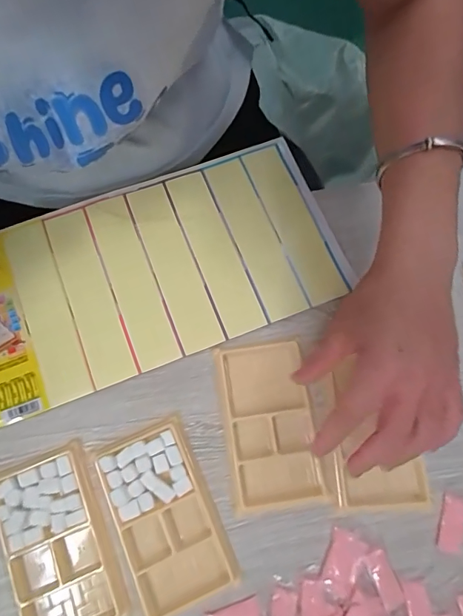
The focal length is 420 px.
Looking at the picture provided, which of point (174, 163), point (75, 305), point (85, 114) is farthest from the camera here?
point (174, 163)

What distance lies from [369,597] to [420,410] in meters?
0.162

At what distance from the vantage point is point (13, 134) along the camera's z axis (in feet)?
0.763

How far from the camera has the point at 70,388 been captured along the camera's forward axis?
0.347 m

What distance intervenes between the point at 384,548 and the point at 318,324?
0.186 meters

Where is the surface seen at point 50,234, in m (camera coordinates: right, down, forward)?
(-0.169, -0.069, 0.384)

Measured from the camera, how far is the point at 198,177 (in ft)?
1.339

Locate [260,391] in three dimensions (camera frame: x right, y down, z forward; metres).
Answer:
(0.024, 0.071, 0.355)

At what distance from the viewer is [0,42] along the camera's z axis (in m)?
0.222

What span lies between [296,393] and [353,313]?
0.095 m

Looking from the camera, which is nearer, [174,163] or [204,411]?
[204,411]

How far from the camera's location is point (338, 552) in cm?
32.6

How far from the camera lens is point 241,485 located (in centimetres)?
33.5

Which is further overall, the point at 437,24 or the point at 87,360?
the point at 87,360

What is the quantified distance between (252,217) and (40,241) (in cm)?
19.9

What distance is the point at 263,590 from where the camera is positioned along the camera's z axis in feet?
1.052

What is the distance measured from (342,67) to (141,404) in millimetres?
1026

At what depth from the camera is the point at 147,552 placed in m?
0.319

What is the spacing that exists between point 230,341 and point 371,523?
0.183m

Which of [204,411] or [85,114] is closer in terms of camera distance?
[85,114]

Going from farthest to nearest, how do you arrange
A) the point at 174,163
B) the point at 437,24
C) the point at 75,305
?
the point at 174,163 > the point at 75,305 > the point at 437,24

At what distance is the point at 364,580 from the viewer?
0.320 metres

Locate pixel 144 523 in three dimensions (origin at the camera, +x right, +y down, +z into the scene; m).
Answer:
(-0.068, 0.169, 0.323)
